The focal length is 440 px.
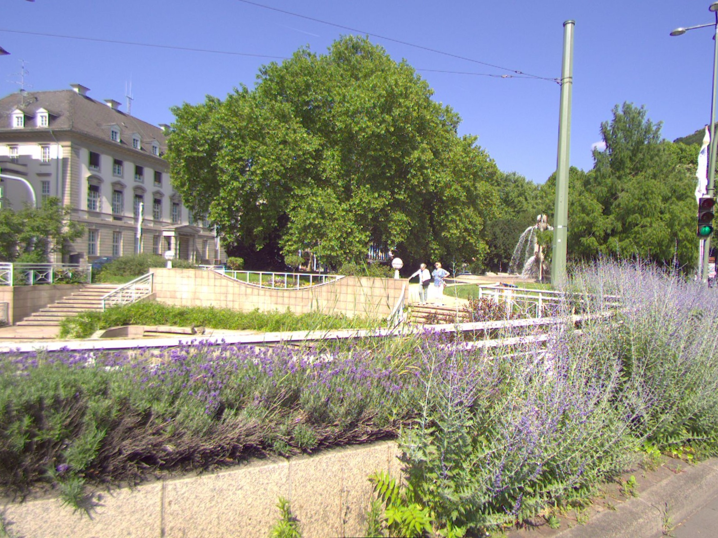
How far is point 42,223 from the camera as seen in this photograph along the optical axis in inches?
771

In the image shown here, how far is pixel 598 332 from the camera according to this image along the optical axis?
3.92 metres

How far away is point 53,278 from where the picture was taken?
803 inches

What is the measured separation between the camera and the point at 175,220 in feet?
211

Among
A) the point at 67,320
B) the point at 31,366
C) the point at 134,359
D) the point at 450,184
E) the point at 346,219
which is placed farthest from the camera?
the point at 450,184

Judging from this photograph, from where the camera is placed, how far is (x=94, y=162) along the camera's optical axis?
51.8 metres

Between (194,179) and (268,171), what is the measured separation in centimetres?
1327

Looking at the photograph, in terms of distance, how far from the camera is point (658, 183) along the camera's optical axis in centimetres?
3813

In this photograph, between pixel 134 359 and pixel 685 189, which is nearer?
pixel 134 359

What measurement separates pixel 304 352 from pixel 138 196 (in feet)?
168

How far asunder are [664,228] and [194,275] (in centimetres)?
3482

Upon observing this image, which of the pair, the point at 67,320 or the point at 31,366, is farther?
the point at 67,320

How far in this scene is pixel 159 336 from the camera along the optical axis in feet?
58.7

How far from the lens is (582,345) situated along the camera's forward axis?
156 inches

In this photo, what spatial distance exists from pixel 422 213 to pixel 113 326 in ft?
85.7

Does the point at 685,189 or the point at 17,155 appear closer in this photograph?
the point at 685,189

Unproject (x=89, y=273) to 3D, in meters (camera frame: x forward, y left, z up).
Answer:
(26.28, 15.38, -0.25)

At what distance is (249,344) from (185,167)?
20.9 meters

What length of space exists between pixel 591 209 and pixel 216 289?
3162 cm

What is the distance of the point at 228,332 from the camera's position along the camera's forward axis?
1717cm

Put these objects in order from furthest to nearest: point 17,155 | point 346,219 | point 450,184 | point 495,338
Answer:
point 17,155
point 450,184
point 346,219
point 495,338

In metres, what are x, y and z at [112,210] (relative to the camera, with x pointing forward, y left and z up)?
(54.06, 29.03, 6.68)

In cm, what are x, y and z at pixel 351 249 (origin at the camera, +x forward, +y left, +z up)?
(3137, 51, 130)
